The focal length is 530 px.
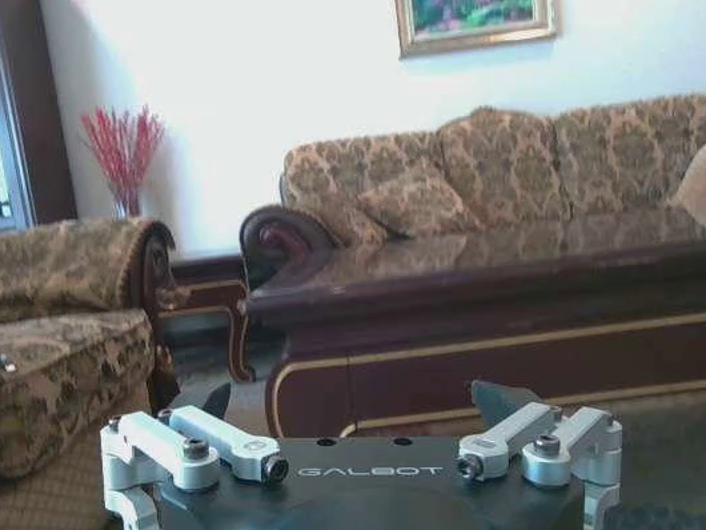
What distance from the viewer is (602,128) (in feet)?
8.024

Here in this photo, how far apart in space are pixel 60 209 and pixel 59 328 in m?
1.853

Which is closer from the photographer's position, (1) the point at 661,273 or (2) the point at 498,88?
(1) the point at 661,273

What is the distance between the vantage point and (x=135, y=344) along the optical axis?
1.088 meters

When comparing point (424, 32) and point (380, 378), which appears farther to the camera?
point (424, 32)

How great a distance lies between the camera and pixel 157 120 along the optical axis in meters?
2.710

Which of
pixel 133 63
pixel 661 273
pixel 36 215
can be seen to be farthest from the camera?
pixel 133 63

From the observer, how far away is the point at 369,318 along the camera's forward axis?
0.695 metres

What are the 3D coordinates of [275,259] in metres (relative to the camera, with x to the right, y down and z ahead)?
(-0.277, -0.020, 1.864)

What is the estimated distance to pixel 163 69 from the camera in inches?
105.93

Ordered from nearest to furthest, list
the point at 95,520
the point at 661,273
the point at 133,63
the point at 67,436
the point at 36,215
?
1. the point at 661,273
2. the point at 67,436
3. the point at 95,520
4. the point at 36,215
5. the point at 133,63

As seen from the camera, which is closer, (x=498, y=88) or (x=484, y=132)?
(x=484, y=132)

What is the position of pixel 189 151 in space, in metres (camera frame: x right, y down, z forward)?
(-0.856, -0.597, 2.727)

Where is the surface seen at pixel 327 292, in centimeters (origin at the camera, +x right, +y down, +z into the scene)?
(-3.4, 3.6, 67.5)

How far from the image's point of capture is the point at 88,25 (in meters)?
2.663

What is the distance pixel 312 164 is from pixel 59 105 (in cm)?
141.9

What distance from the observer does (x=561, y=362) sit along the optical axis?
0.715m

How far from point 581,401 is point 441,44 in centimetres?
237.6

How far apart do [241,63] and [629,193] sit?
6.459ft

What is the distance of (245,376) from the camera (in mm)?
2037

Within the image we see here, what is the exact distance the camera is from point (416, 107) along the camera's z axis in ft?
8.973

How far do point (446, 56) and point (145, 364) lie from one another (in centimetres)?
223.5

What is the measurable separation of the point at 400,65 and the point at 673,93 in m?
1.392
